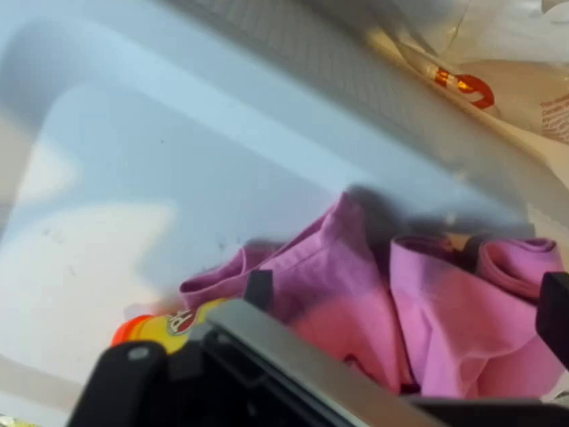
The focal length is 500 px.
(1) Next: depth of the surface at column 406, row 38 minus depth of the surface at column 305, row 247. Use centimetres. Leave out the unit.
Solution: 7.1
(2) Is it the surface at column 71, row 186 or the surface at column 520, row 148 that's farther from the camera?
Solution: surface at column 520, row 148
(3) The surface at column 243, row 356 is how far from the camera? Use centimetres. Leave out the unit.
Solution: 10.5
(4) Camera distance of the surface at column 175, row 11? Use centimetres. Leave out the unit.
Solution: 18.3
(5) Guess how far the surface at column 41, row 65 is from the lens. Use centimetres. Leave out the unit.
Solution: 19.6
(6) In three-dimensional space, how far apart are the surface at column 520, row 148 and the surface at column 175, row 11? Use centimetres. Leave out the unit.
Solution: 26.2
